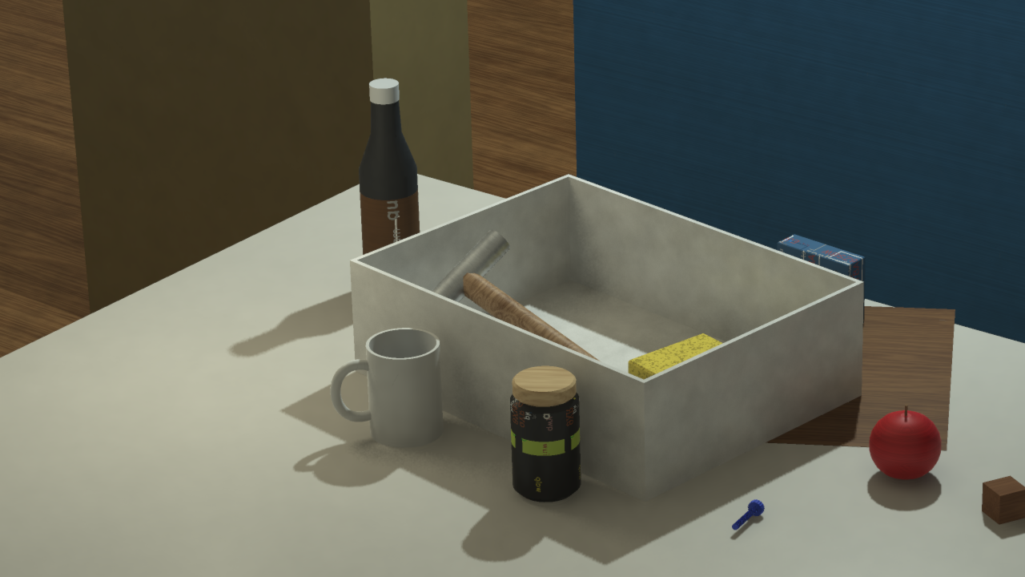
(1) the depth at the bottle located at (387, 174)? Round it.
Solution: approximately 3.3m
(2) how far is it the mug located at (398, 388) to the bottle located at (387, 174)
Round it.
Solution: approximately 0.3m
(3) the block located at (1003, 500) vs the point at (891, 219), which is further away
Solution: the point at (891, 219)
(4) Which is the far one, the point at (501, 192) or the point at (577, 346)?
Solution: the point at (501, 192)
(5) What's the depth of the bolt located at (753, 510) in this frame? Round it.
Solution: approximately 2.9m
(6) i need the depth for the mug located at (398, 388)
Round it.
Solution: approximately 3.0m
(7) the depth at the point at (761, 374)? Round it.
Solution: approximately 3.0m
